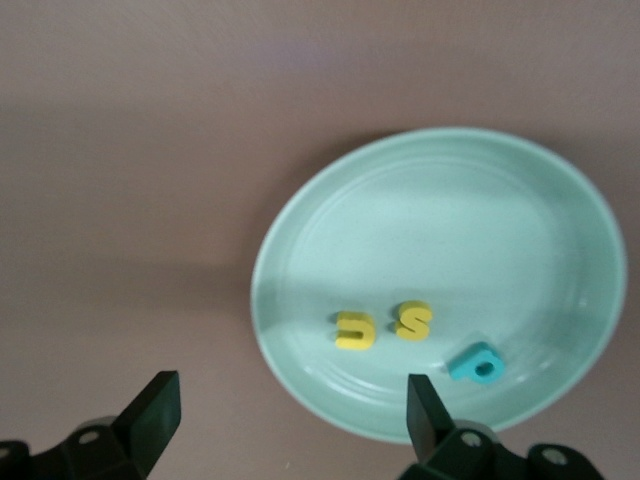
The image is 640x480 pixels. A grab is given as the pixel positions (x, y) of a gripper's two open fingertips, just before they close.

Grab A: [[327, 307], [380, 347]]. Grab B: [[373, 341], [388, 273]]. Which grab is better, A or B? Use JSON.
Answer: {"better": "A", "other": "slips"}

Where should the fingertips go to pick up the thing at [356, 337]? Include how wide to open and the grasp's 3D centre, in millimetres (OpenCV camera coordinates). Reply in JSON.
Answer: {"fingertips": [[349, 360], [366, 297]], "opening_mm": 49, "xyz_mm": [22, 55, 240]}

